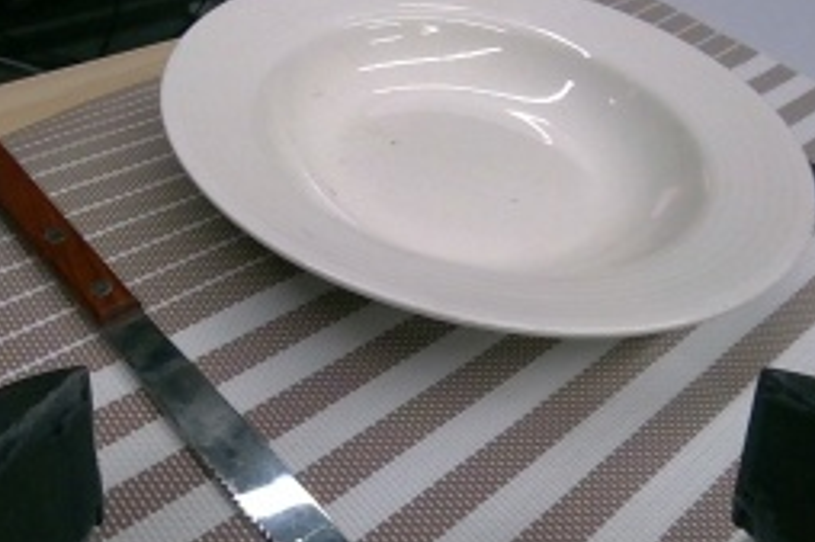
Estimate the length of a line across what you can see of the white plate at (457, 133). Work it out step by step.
Physical size ≈ 19.8 cm
Edges: (169, 72), (810, 232)
Size in pixels = √((810 − 169)² + (232 − 72)²) = 661 px
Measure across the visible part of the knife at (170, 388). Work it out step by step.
Physical size ≈ 1.3 cm
Edges: (156, 401), (195, 368)
Size in pixels = √((195 − 156)² + (401 − 368)²) = 51 px
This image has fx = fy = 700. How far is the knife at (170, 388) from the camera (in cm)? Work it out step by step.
Distance from the camera = focal length × physical size ÷ size in pixels = 700 × 1.3 ÷ 51 = 17.8 cm
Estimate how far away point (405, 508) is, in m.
0.169
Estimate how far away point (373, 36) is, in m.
0.270
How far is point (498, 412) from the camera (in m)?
0.191
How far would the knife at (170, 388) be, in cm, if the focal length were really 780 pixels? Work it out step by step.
Distance from the camera = focal length × physical size ÷ size in pixels = 780 × 1.3 ÷ 51 = 19.9 cm
